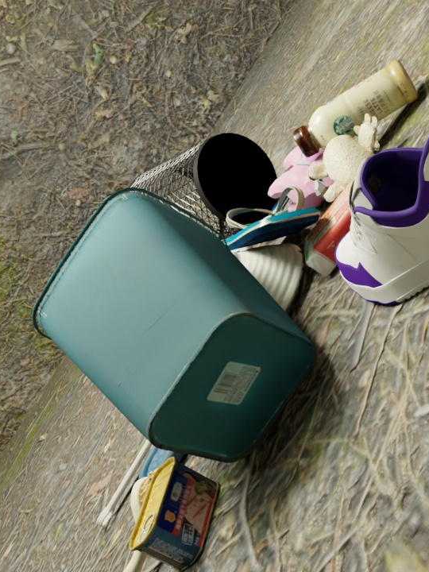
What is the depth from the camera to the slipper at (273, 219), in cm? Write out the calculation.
Opposite edges: (225, 245), (317, 209)
True span across the line of sight ≈ 12.8 cm
Apparent span = √((317 - 225)² + (245 - 209)²) = 99 px
Focal length ≈ 730 px
Depth = focal length · true span / apparent span = 730 · 12.8 / 99 = 94.4 cm
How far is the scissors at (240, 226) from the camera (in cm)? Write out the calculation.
Opposite edges: (224, 215), (286, 235)
True span across the line of sight ≈ 10.3 cm
Apparent span = √((286 - 224)² + (235 - 215)²) = 65 px
Depth = focal length · true span / apparent span = 730 · 10.3 / 65 = 115.7 cm
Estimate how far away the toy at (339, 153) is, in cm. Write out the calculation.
Opposite edges: (377, 122), (321, 193)
True span across the line of sight ≈ 11.1 cm
Apparent span = √((377 - 321)² + (193 - 122)²) = 90 px
Depth = focal length · true span / apparent span = 730 · 11.1 / 90 = 90.0 cm
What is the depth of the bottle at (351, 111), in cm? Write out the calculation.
Opposite edges: (298, 146), (409, 76)
True span across the line of sight ≈ 16.8 cm
Apparent span = √((409 - 298)² + (146 - 76)²) = 131 px
Depth = focal length · true span / apparent span = 730 · 16.8 / 131 = 93.6 cm
